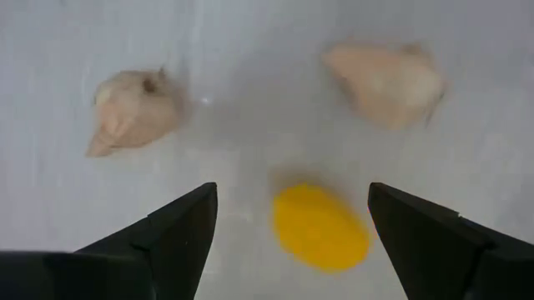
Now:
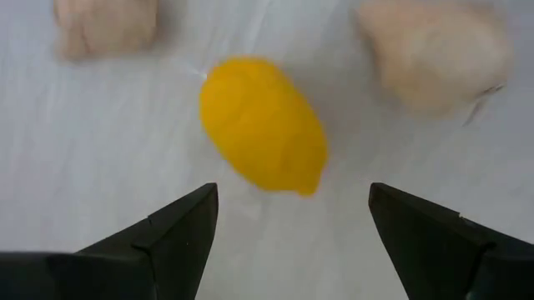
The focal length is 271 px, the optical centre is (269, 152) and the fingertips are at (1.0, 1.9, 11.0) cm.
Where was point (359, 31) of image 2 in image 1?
[330, 71]
